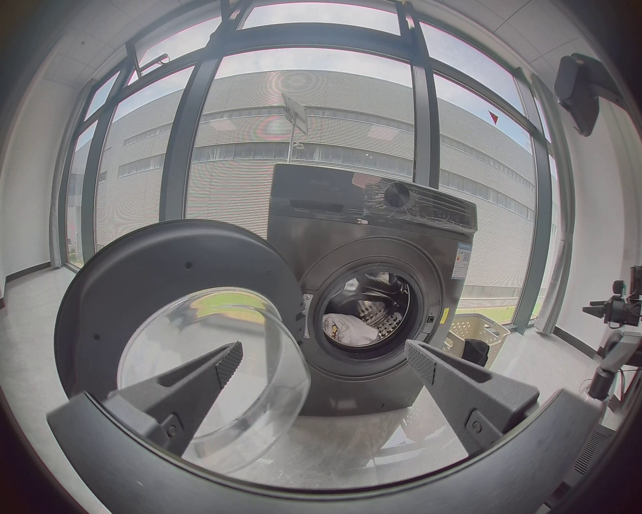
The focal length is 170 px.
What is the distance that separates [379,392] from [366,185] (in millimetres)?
809

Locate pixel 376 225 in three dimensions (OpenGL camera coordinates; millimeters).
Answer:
(164, 95, -489)

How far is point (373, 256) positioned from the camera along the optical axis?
1.686ft

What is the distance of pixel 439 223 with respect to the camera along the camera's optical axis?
1.597 feet

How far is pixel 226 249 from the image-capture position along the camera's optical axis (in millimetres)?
278

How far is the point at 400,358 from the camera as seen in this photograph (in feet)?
1.926

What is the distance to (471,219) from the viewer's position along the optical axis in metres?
0.489

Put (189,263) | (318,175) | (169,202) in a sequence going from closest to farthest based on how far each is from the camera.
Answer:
(189,263) → (318,175) → (169,202)

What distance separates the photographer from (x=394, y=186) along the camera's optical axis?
17.94 inches

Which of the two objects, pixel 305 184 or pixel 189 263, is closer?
pixel 189 263

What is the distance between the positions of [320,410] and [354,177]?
0.923 m

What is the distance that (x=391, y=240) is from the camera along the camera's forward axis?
0.505 m

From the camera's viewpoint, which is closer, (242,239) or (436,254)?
(242,239)

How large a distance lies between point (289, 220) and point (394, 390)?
81.8cm

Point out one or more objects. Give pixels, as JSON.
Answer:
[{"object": "open door", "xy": [182, 309]}]

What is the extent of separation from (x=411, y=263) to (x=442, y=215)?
18.9 centimetres

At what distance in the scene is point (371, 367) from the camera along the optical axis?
1.941 ft

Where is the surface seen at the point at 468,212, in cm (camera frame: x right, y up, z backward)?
(51.9, 16.1, -48.3)
